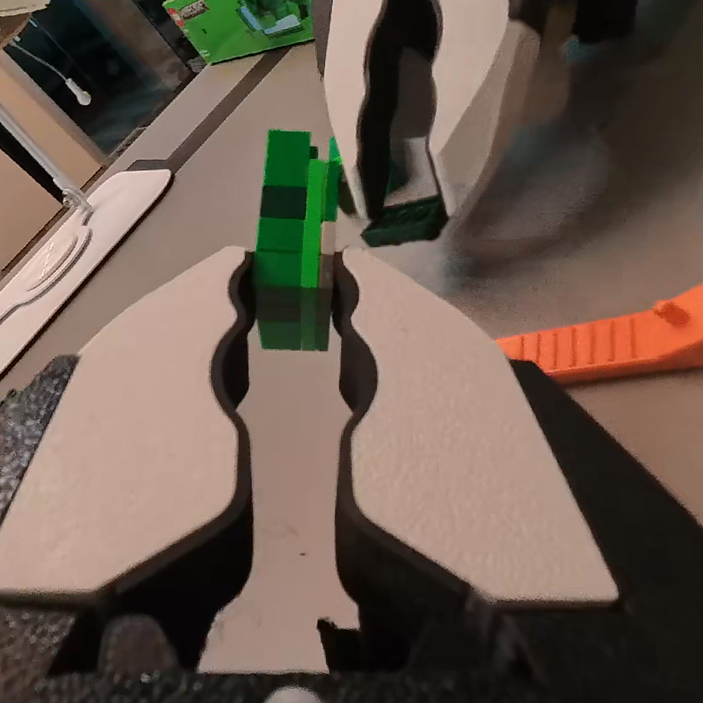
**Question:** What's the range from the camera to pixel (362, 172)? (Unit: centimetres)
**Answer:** 20.8 centimetres

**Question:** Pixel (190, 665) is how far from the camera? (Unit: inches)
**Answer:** 7.0 inches

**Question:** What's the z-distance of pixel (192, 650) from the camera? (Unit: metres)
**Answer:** 0.176 metres

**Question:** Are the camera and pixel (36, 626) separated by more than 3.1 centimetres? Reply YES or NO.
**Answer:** YES

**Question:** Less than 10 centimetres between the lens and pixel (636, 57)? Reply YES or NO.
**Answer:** NO

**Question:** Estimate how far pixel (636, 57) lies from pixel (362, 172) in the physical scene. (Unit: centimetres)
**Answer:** 11.8 centimetres

